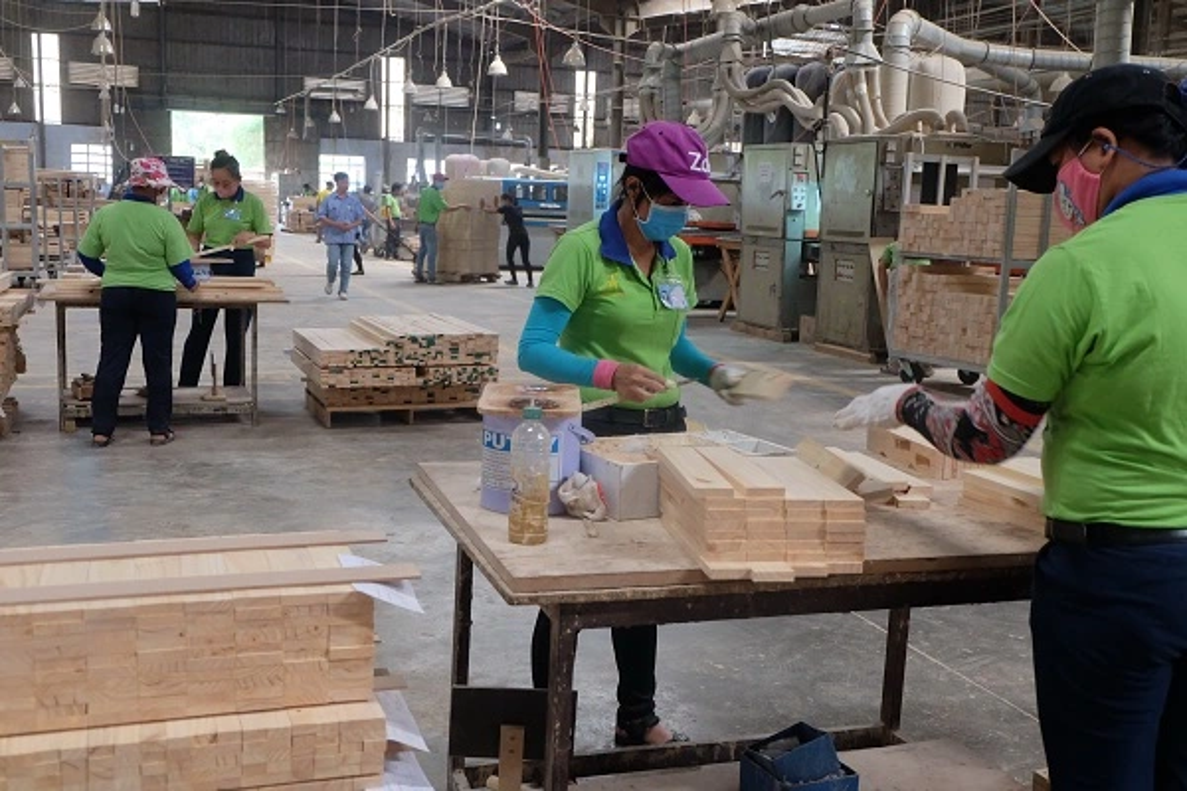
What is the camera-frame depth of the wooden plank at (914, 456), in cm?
286.7
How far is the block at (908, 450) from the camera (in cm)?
286.7
